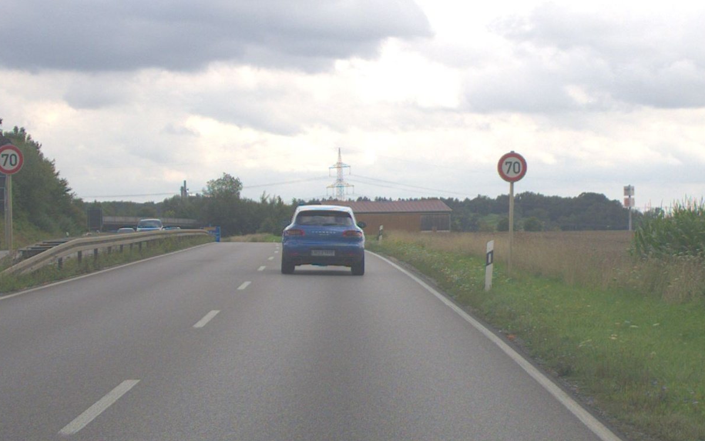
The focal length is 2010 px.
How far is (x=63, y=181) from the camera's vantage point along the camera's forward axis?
4117 cm

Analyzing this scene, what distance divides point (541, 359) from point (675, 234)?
72.9 feet

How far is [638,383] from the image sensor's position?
17538 millimetres

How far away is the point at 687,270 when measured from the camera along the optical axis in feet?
116

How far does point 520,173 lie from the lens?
41.3 meters

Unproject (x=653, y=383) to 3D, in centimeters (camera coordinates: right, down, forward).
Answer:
(263, 141, 1758)

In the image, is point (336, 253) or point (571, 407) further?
point (336, 253)

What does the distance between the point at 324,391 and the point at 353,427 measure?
9.19ft

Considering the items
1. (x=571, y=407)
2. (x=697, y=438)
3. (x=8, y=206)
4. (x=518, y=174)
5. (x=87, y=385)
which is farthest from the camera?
(x=518, y=174)

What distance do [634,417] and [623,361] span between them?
11.8ft

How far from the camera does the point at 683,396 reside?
16.3m

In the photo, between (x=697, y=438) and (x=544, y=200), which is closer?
(x=697, y=438)

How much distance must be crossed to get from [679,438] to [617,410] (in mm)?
2208

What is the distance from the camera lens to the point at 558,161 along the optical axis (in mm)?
41178

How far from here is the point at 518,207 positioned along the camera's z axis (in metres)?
41.6

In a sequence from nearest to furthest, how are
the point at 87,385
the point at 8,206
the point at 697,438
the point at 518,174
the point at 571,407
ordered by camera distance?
the point at 697,438 < the point at 571,407 < the point at 87,385 < the point at 8,206 < the point at 518,174

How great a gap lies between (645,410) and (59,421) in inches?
180

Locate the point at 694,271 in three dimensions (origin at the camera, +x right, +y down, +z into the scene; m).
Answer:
(5.93, 0.89, 34.85)

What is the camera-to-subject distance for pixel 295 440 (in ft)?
43.6

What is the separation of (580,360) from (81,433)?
7128mm

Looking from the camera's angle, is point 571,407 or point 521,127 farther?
point 521,127

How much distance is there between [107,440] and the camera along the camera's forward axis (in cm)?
1299

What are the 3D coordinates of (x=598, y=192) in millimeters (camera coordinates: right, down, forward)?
(5043, -572, 41253)
